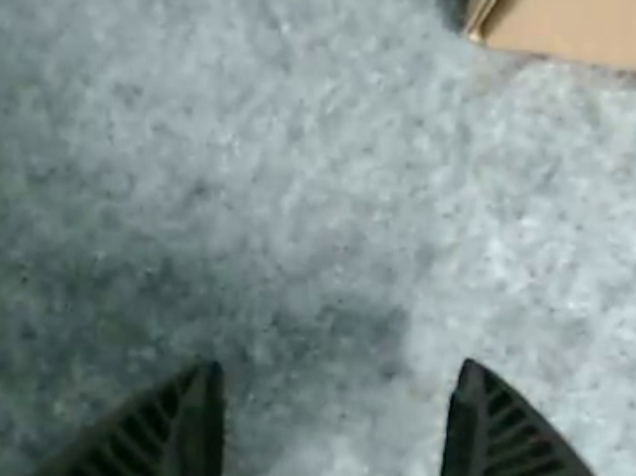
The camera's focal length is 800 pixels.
- depth reading for the surface at column 376, row 78: 144 millimetres
- the surface at column 243, row 23 z-depth: 144 millimetres
- sensor-to-surface at column 452, row 23 distance: 147 millimetres
- range to the surface at column 507, row 322: 139 millimetres
- the surface at column 147, row 213 camera range: 137 millimetres
